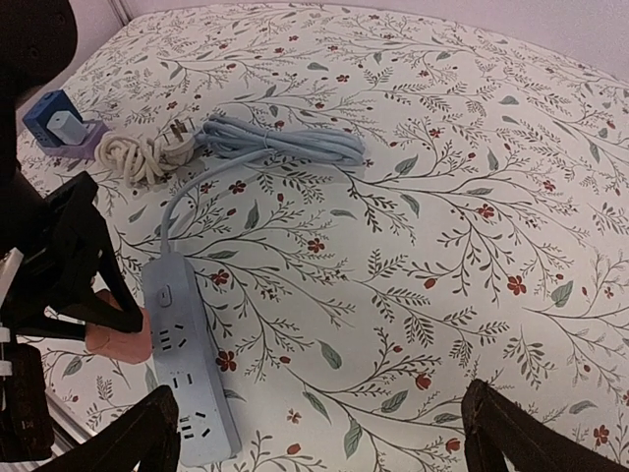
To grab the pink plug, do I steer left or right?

left

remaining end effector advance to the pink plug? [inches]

3

